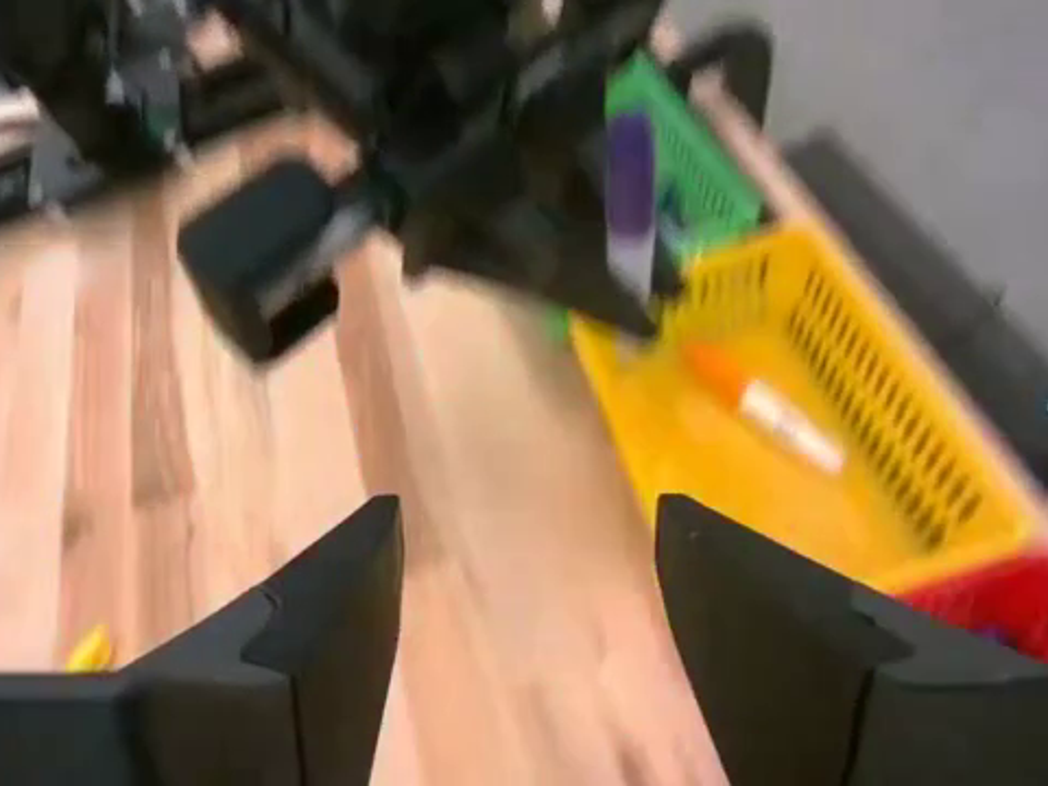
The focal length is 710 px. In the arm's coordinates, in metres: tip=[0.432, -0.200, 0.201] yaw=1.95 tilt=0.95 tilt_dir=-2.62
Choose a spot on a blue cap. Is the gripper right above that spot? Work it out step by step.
Blue cap: at (629, 156)
Going straight down, the gripper lands at: (590, 722)
Offset right in the image ≈ 0.030 m
Offset up in the image ≈ 0.125 m
Image right, in the arm's axes = (cos(yaw), sin(yaw)) = (cos(1.95), sin(1.95)) = (-0.370, 0.929)
Image up, in the arm's axes = (-sin(yaw), cos(yaw)) = (-0.929, -0.370)
Move = offset right · image right + offset up · image up = 0.030 · (-0.370, 0.929) + 0.125 · (-0.929, -0.370) = (-0.127, -0.018) m
Goal = tip + move = (0.432, -0.200) + (-0.127, -0.018) = (0.305, -0.218) m
Length of the move = √((-0.127)² + (-0.018)²) = 0.128 m
Lined up (within 0.02 m)? 0.128 ≥ 0.02, so no
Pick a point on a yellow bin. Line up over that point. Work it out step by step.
Yellow bin: at (926, 511)
Going straight down, the gripper lands at: (590, 722)
Offset right in the image ≈ 0.137 m
Offset up in the image ≈ 0.067 m
Image right, in the arm's axes = (cos(yaw), sin(yaw)) = (cos(1.95), sin(1.95)) = (-0.370, 0.929)
Image up, in the arm's axes = (-sin(yaw), cos(yaw)) = (-0.929, -0.370)
Move = offset right · image right + offset up · image up = 0.137 · (-0.370, 0.929) + 0.067 · (-0.929, -0.370) = (-0.113, 0.102) m
Goal = tip + move = (0.432, -0.200) + (-0.113, 0.102) = (0.319, -0.098) m
Length of the move = √((-0.113)² + 0.102²) = 0.152 m
Already lined up (within 0.02 m)? 0.152 ≥ 0.02, so no
